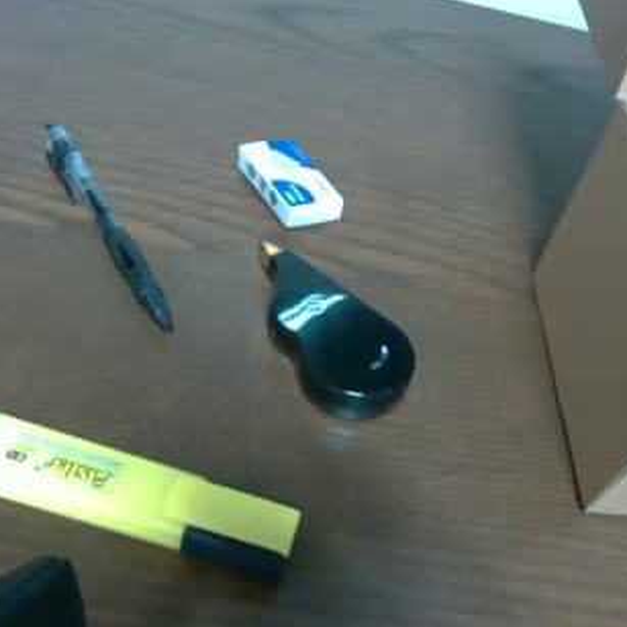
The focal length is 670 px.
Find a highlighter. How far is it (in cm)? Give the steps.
Position in the image: (5, 456)
Endpoints: (102, 527), (125, 453)
Apparent span = sqrt((125 - 102)**2 + (527 - 453)**2) = 77 px
True span ~ 2.4 cm
Distance = focal length * true span / apparent span = 670 * 2.4 / 77 = 20.9 cm
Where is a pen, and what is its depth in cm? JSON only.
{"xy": [64, 158], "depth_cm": 30.6}
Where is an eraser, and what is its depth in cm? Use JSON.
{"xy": [305, 201], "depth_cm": 31.3}
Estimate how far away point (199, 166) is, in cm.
33.6
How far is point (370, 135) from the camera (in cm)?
39.0
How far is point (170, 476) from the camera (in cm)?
21.2
